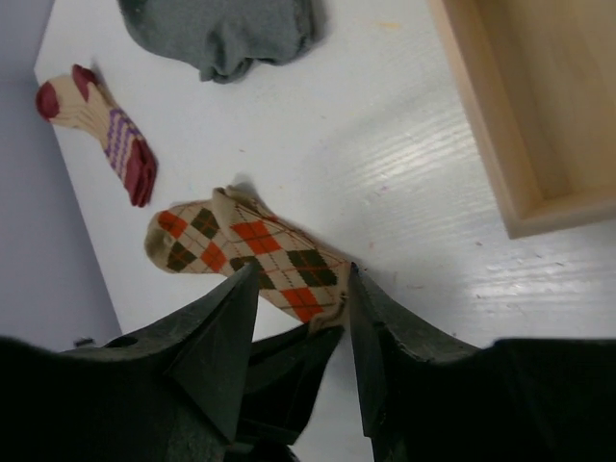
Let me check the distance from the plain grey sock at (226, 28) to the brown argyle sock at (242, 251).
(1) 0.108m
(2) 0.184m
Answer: 2
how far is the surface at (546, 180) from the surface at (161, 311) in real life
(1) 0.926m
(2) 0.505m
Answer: 2
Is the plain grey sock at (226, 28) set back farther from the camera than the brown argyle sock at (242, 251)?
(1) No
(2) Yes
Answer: 1
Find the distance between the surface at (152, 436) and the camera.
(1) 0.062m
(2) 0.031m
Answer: 1
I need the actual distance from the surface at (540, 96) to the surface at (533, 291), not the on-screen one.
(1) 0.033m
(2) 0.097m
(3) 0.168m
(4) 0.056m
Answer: 2
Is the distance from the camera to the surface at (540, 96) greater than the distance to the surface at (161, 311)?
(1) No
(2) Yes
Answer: 1
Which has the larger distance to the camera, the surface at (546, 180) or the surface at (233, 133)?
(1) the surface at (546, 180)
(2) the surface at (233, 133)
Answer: 2
